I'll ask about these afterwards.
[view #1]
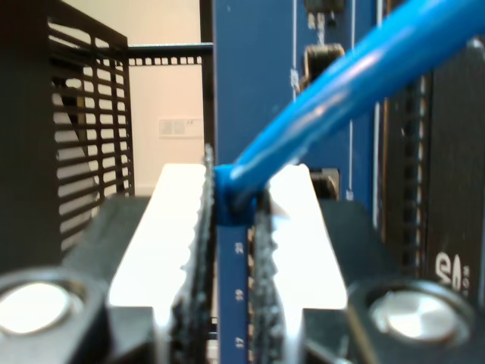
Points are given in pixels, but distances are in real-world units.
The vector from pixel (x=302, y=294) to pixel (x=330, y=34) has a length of 8.3 cm.
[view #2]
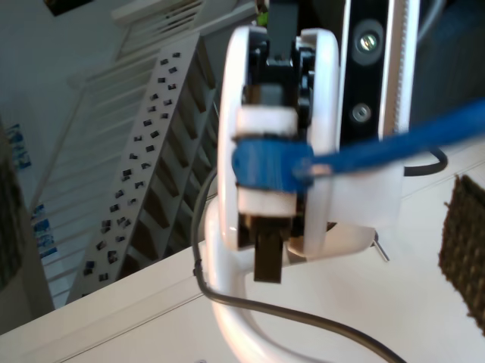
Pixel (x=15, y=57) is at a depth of 370.9 cm.
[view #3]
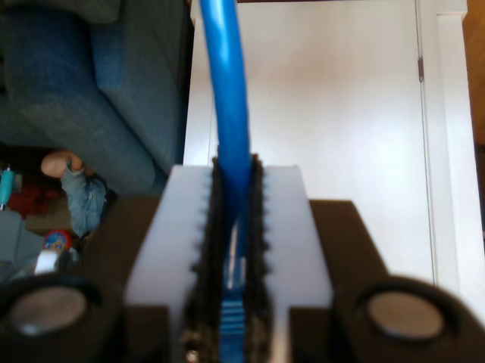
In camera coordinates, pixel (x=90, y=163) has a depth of 123.3 cm.
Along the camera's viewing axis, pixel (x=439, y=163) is 162.1 cm out.
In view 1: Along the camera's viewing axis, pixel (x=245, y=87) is 13.0 cm out.
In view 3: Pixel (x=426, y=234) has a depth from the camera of 156.6 cm.
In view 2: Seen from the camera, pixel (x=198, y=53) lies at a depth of 366.4 cm.
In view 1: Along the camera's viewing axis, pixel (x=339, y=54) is 12.6 cm out.
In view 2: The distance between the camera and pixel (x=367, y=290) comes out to 150.9 cm.
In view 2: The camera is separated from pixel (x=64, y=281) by 308.0 cm.
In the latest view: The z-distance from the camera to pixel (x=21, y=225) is 360.5 cm.
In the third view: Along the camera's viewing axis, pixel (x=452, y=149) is 162.9 cm out.
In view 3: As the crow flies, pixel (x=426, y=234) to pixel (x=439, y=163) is 25.6 cm.
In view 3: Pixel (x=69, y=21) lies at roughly 101.1 cm from the camera.
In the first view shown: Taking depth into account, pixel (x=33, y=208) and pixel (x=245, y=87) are 24.6 cm apart.
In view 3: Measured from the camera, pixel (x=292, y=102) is 175.3 cm away.
